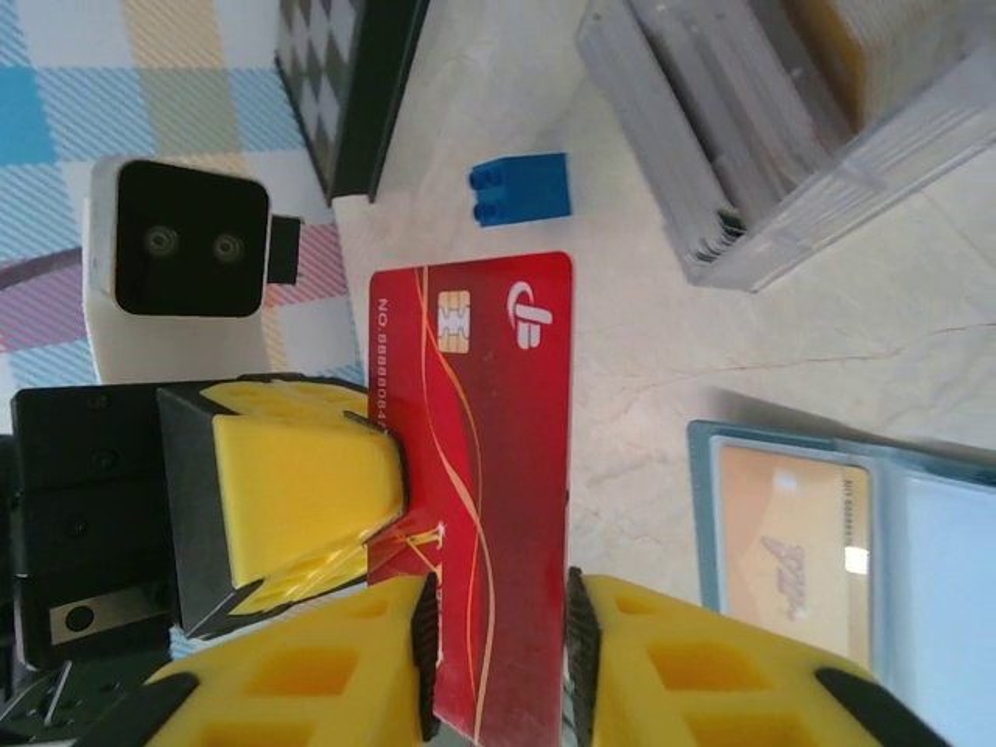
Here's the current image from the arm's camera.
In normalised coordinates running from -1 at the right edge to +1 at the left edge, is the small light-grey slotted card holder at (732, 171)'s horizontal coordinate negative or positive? negative
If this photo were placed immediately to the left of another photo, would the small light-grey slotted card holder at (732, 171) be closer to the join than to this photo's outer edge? yes
